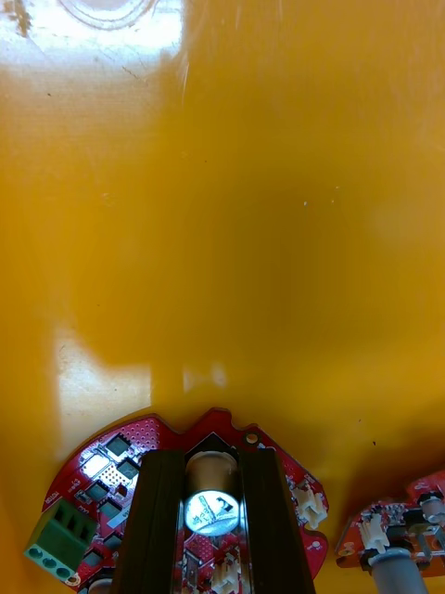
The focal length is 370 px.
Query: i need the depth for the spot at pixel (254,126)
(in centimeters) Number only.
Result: 7.7
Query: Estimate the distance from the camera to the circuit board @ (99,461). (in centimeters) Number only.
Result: 10.7
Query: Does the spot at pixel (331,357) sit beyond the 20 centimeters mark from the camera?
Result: No.
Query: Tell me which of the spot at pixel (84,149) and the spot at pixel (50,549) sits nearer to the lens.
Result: spot at pixel (84,149)
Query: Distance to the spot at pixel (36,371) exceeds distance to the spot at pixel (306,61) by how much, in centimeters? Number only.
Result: 2.4
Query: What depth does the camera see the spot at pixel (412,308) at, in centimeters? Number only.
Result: 9.8
